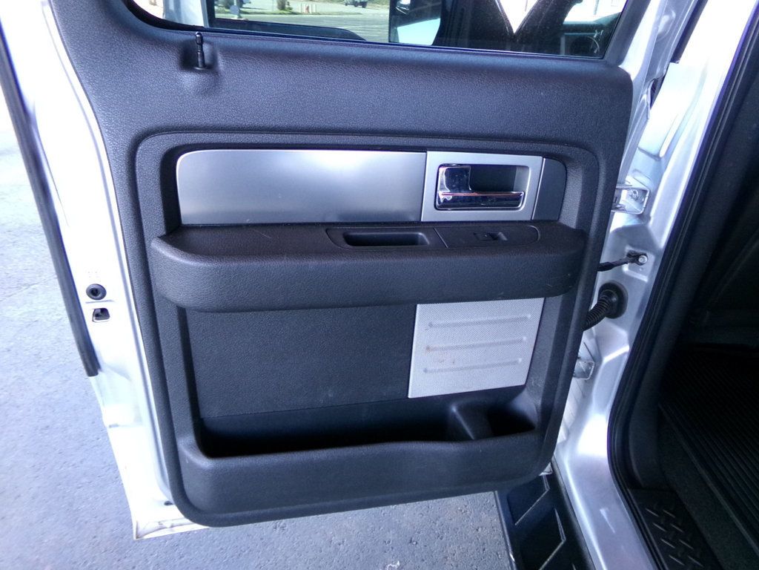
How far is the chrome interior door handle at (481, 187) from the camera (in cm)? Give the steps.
Opposite edges: (436, 187), (525, 187)
True size ≈ 13.4 cm
Size in pixels = 525 - 436 = 89 px
Focal length ≈ 530 px
Distance = focal length · true size / size in pixels = 530 · 13.4 / 89 = 79.8 cm
